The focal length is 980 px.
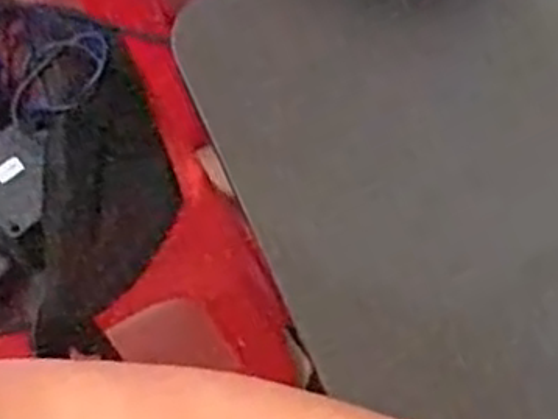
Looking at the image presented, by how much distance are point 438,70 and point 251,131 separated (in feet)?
0.35

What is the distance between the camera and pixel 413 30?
53.3 centimetres

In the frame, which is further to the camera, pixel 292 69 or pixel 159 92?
pixel 159 92

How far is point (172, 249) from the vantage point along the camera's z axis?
2.403 ft

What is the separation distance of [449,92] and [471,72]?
0.051 ft

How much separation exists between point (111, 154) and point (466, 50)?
0.997 ft

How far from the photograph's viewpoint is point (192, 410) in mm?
337

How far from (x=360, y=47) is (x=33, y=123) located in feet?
0.96

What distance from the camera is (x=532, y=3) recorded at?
1.691 feet

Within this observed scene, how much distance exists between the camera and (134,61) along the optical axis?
72.8 cm

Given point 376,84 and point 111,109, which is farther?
point 111,109

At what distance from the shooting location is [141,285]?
731 mm

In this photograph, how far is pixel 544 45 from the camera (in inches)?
20.39

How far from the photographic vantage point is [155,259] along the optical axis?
28.74 inches

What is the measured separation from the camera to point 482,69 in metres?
0.53

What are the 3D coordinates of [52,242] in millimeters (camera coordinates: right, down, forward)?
(-164, 24, 721)

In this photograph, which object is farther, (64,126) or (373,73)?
(64,126)

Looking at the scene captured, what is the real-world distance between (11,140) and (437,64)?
0.34 m

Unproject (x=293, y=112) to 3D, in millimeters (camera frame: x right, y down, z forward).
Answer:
(8, -53, 542)

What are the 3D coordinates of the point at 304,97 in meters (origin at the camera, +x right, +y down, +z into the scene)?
(0.014, -0.061, 0.540)

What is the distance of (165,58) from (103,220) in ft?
0.42
